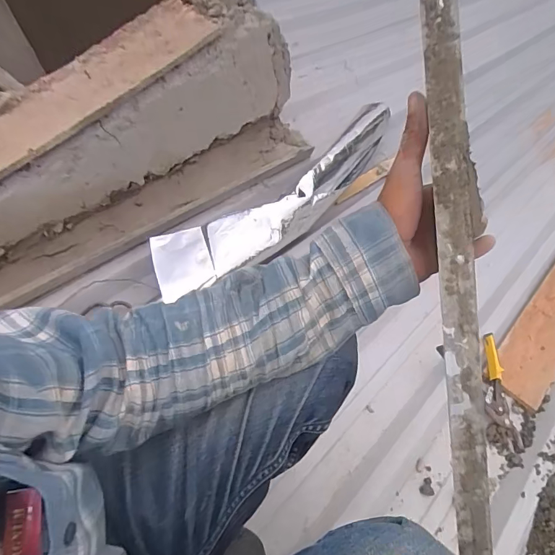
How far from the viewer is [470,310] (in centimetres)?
30.1

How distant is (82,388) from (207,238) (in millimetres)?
619

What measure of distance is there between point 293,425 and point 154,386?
122 millimetres

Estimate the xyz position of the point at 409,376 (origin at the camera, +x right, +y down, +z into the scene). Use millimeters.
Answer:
(274, 207, 823)

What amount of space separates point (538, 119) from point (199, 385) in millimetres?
1903

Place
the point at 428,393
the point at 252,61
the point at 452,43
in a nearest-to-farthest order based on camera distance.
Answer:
the point at 452,43
the point at 428,393
the point at 252,61

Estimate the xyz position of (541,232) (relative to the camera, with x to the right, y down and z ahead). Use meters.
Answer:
(0.759, -0.124, 1.169)

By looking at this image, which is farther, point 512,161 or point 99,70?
point 512,161

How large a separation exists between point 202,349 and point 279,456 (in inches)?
4.89

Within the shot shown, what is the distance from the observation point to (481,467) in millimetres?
293

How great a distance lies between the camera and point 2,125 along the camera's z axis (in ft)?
2.612

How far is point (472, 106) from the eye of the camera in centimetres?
168.8

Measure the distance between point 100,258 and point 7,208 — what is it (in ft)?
0.559

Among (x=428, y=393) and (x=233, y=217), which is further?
(x=233, y=217)

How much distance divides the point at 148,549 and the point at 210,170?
0.873 metres

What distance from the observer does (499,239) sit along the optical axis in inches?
43.84

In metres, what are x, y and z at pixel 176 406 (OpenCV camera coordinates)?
(-0.077, 0.100, 0.315)

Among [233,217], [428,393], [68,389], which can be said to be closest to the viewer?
[68,389]

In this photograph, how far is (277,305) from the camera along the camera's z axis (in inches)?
12.90

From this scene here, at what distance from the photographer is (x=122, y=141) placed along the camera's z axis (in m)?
0.882

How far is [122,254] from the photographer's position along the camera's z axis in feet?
2.966

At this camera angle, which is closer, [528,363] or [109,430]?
[109,430]

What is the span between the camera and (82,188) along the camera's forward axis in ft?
2.871
